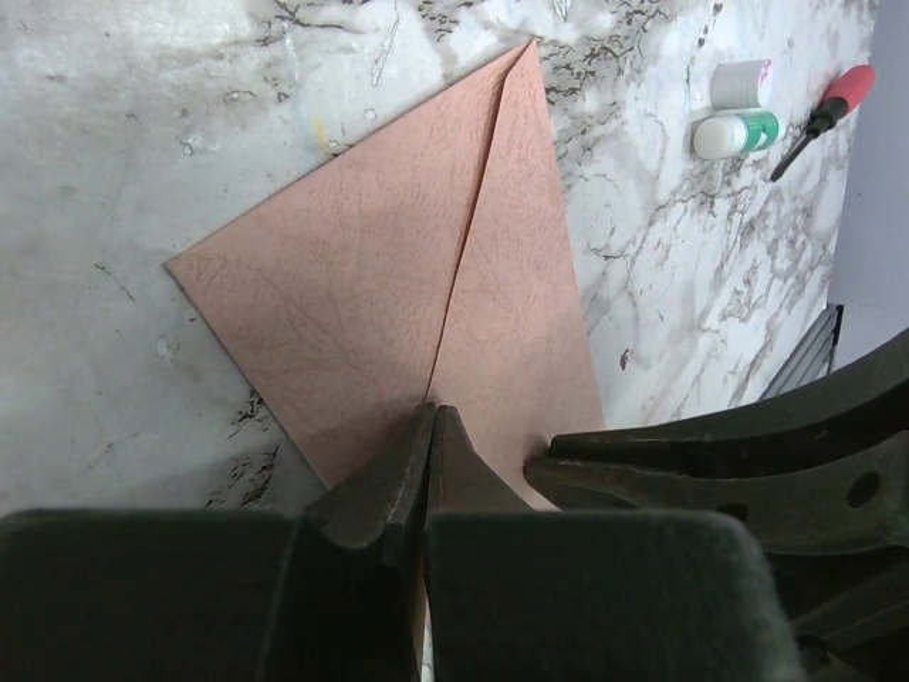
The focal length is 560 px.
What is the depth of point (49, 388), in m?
0.09
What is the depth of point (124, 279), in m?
0.09
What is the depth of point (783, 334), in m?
0.47
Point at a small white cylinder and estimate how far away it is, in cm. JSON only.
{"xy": [743, 84], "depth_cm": 24.4}
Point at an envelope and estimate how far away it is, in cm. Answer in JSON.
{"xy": [399, 280], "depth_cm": 13.5}
